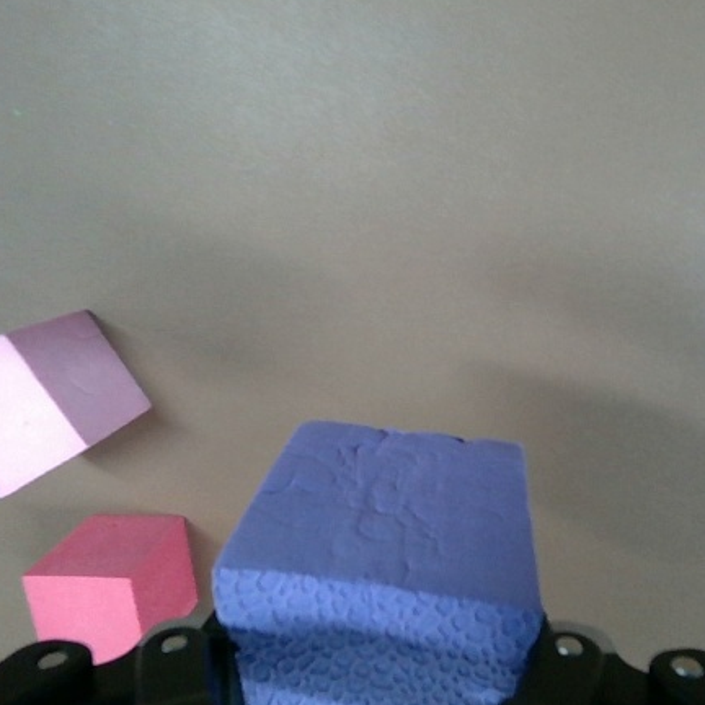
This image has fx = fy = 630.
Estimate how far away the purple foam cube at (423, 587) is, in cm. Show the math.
True span ≈ 6.0 cm
Opposite edges: (214, 587), (537, 587)
Span in pixels = 537 − 214 = 323 px
Depth = focal length × true span ÷ span in pixels = 630 × 6.0 ÷ 323 = 11.7 cm
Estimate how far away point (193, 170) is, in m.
0.311
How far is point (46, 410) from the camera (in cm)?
29.0
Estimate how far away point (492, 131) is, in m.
0.293
